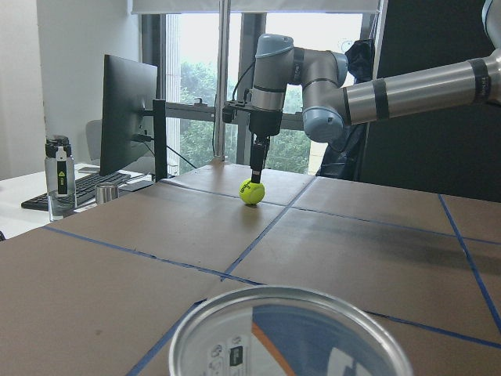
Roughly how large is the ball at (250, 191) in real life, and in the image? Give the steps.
True span: about 6.4 cm
Edge pixels: (239, 187), (263, 196)
Span in the image = sqrt((263 - 239)^2 + (196 - 187)^2) = 26 px
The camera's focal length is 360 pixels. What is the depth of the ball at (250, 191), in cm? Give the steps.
Depth = focal length * true span / span in the image = 360 * 6.4 / 26 = 88.6 cm
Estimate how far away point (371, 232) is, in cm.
81.6
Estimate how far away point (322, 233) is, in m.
0.787
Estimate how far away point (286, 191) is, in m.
1.092
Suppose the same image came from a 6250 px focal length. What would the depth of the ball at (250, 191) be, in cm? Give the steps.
Depth = focal length * true span / span in the image = 6250 * 6.4 / 26 = 1538.5 cm
